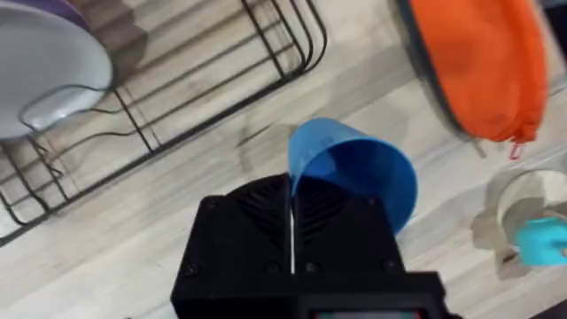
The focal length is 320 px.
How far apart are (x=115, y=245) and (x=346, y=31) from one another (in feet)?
1.18

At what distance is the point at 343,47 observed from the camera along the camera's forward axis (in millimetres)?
357

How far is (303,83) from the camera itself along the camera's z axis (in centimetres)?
36.1

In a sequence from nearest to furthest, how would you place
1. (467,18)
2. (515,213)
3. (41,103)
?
(467,18) → (41,103) → (515,213)

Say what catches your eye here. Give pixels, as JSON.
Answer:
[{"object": "sky-blue cup", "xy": [360, 173]}]

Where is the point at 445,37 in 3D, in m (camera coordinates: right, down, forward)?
(0.150, -0.111, 0.307)

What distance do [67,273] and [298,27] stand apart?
39.0 centimetres

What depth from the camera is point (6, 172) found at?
36.9 cm

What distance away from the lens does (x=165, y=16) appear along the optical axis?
0.35 meters

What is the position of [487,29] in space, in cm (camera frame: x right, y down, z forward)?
(17.3, -10.8, 27.9)

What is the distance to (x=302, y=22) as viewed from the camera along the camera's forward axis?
0.35 m

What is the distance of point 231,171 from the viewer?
371 millimetres

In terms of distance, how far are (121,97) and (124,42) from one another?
6.0 cm

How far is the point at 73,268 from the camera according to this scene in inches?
14.99

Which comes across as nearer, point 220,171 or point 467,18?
point 467,18

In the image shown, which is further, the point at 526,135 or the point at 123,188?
the point at 123,188

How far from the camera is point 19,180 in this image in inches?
14.57

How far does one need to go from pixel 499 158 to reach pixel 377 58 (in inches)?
7.10
